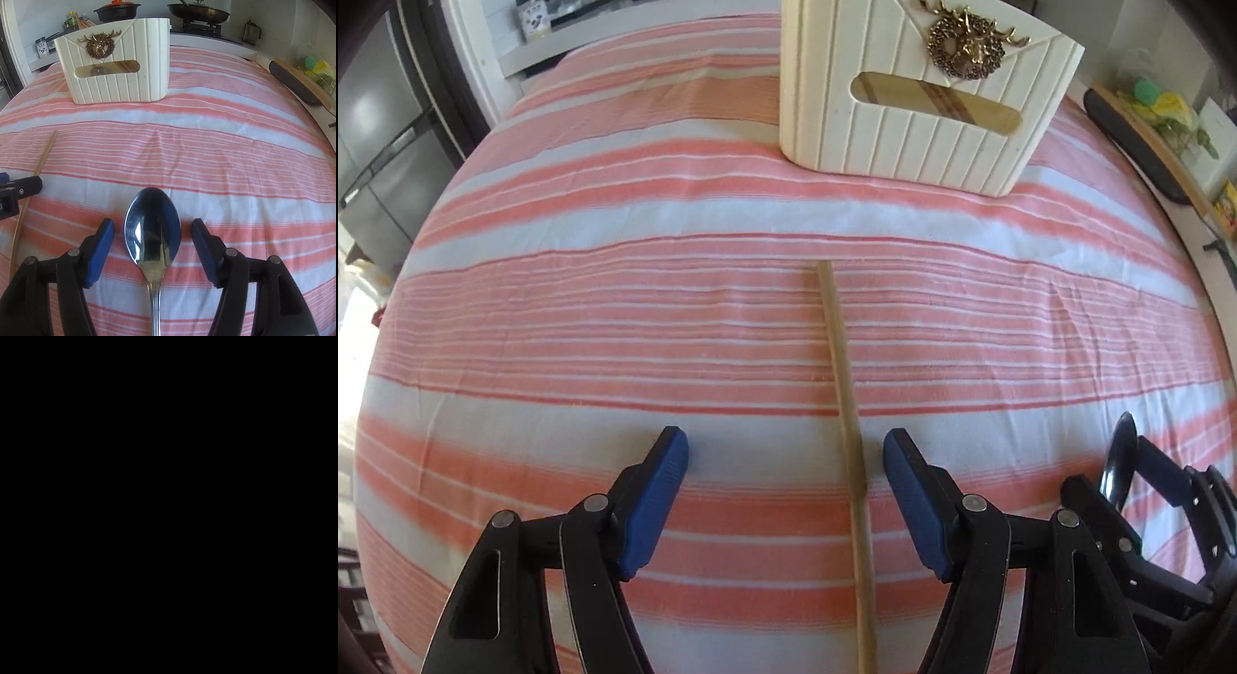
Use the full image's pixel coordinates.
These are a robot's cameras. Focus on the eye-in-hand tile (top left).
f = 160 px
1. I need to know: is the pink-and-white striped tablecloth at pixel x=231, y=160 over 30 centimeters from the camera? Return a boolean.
False
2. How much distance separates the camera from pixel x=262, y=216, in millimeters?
125 millimeters.
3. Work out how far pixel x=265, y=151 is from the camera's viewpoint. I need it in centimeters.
17.3 centimeters.
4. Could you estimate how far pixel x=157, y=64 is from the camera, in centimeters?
17.2 centimeters.
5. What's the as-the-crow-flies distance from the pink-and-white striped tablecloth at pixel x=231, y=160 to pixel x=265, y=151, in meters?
0.059 meters.
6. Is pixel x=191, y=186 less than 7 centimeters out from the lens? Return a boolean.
False
